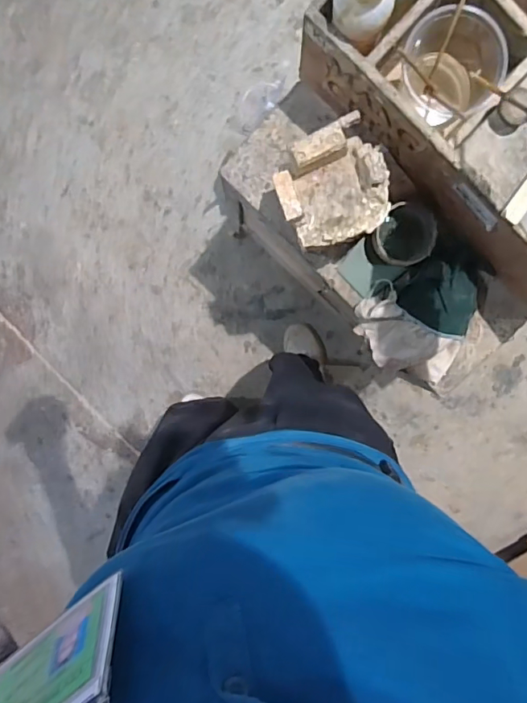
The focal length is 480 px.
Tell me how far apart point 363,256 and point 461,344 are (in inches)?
7.90

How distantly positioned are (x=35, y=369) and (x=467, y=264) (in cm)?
123.4

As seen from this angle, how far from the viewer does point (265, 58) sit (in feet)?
4.047

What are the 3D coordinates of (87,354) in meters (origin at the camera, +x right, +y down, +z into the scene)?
(-0.502, 0.009, 1.397)

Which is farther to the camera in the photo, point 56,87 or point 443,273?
point 56,87

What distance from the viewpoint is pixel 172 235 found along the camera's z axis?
4.354 feet

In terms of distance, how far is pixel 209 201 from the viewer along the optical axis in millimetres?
1300

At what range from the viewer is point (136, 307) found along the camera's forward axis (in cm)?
136.0

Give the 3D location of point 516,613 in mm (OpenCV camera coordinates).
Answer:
(109, 112, 199)

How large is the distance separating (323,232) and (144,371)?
3.043 ft

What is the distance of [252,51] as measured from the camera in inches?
48.58

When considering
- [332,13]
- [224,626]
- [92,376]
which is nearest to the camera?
[224,626]

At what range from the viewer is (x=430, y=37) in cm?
59.8

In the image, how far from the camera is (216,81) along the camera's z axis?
1.251m

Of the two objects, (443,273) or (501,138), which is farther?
(443,273)

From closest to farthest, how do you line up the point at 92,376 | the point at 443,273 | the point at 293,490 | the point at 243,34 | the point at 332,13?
the point at 293,490 < the point at 332,13 < the point at 443,273 < the point at 243,34 < the point at 92,376

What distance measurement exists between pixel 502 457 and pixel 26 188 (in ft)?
4.987

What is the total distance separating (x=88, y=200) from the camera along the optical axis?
132.6 cm

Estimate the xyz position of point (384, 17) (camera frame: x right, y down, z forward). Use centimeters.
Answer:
(12.7, -34.6, 50.1)

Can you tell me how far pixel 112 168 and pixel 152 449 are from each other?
917 millimetres

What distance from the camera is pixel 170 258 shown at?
1336 mm

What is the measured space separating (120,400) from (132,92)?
33.08 inches
